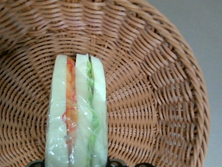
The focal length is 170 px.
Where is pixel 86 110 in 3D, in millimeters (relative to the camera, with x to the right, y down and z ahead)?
(-20, 22, 135)

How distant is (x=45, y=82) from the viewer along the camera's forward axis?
0.198 meters

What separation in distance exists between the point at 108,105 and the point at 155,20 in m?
0.105

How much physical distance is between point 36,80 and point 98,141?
0.373 ft

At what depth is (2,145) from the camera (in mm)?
186

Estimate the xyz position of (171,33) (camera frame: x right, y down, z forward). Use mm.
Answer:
(59, -48, 171)

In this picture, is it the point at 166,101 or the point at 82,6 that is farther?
the point at 166,101

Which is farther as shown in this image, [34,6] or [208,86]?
[208,86]

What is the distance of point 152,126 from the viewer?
0.702ft

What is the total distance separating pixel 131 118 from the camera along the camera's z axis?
210 millimetres

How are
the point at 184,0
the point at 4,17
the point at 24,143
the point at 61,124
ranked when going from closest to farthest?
the point at 61,124
the point at 4,17
the point at 24,143
the point at 184,0

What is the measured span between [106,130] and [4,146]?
13.4 cm

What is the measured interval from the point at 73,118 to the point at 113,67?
3.77 inches

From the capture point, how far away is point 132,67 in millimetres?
209

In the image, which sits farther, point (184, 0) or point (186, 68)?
point (184, 0)

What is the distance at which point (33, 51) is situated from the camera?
193 millimetres

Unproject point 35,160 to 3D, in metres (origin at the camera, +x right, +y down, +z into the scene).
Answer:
(-0.053, 0.054, 0.113)

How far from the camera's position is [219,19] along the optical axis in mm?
236

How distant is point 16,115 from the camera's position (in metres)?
0.190

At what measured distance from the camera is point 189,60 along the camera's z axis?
0.576 ft

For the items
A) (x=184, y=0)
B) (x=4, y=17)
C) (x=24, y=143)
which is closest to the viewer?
(x=4, y=17)

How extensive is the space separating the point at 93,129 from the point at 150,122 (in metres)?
0.105

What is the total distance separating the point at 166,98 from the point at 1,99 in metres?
0.190
